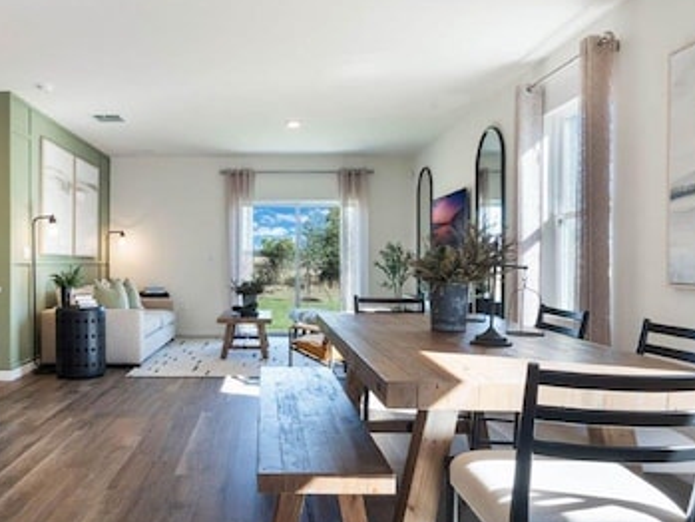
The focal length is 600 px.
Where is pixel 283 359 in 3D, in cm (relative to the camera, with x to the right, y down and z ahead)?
(-72, 108, 659)

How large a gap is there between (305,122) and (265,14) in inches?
115

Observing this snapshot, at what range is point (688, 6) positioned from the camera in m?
3.20

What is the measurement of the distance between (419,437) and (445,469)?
128 millimetres

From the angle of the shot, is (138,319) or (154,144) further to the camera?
(154,144)

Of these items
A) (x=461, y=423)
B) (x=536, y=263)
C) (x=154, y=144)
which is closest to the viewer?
(x=461, y=423)

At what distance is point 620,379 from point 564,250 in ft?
10.9

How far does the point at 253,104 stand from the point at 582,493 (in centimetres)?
484

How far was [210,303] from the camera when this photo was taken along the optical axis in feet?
27.5

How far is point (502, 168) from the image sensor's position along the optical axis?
5.45 meters

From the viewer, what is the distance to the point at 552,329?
312 centimetres

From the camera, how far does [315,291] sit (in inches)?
345

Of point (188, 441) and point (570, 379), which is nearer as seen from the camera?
point (570, 379)

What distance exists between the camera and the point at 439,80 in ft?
17.1

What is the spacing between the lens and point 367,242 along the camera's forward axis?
8.70 meters

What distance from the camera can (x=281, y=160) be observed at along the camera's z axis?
8.57 m

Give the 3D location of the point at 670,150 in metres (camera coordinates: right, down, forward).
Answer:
(1.52, -0.53, 3.24)

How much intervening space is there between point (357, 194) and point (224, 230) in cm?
194

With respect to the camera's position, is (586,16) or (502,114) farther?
(502,114)

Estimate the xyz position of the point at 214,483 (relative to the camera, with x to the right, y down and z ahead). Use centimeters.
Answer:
(-65, 108, 286)

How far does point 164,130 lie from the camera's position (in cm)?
673

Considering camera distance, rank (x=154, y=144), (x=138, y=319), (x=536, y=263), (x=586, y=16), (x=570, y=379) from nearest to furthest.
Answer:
(x=570, y=379) < (x=586, y=16) < (x=536, y=263) < (x=138, y=319) < (x=154, y=144)

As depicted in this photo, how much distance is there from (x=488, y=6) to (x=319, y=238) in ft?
17.4
